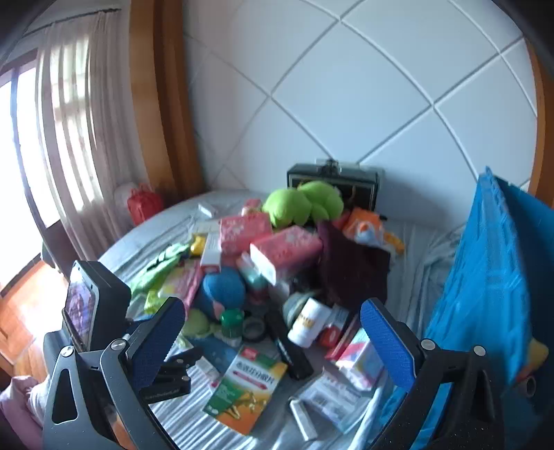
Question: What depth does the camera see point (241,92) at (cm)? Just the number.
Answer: 71.8

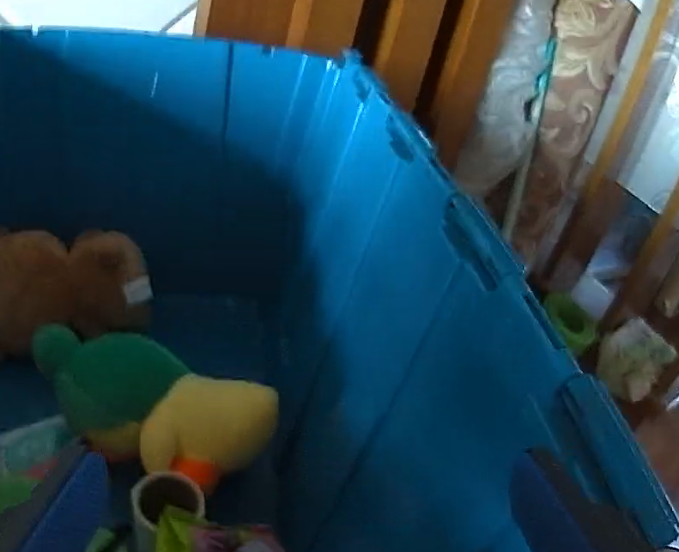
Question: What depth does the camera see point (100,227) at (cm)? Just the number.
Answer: 53.4

